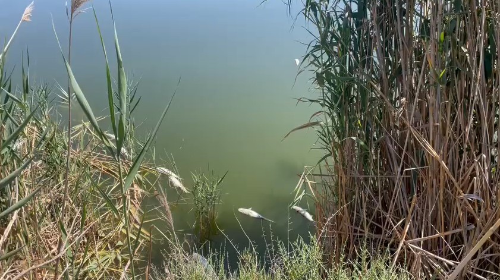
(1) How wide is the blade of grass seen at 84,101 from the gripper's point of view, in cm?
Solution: 2.0 centimeters.
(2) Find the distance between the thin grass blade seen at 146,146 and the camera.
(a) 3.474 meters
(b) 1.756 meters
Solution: (b) 1.756 meters
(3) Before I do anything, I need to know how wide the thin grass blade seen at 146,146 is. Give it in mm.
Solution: 18 millimeters.
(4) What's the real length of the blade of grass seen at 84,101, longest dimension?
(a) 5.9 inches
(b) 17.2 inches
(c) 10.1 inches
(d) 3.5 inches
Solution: (b) 17.2 inches
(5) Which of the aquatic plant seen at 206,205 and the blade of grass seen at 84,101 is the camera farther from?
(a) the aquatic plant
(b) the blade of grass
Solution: (a) the aquatic plant
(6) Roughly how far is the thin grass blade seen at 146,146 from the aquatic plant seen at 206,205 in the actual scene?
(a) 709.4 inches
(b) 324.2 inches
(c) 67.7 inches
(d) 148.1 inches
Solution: (c) 67.7 inches
